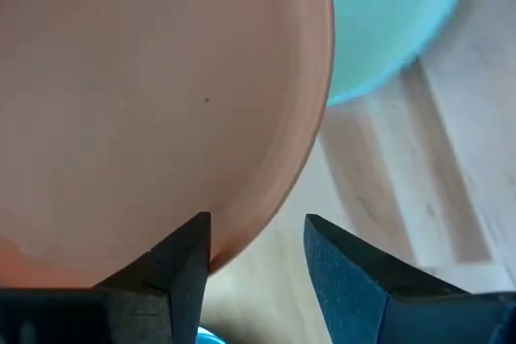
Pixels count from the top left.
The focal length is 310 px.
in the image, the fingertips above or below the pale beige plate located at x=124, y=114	Below.
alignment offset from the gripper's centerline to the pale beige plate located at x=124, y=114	5.7 centimeters left and 3.5 centimeters up.
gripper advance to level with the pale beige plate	3.6 centimeters.
